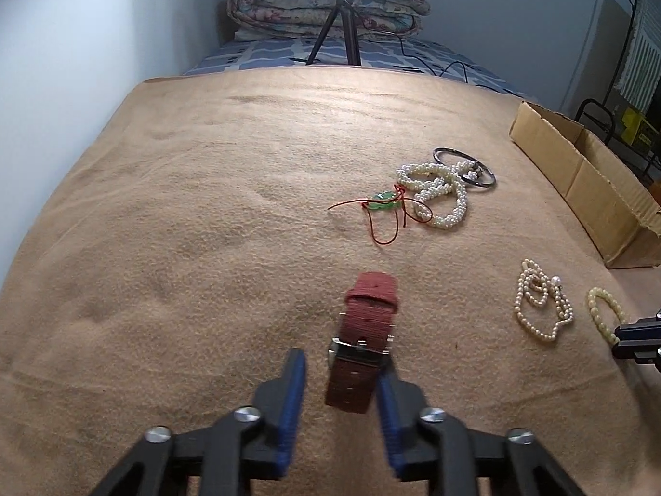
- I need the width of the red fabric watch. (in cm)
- 2.0 cm
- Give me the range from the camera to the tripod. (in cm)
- 41.9 cm
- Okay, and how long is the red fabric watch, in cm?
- 6.0 cm
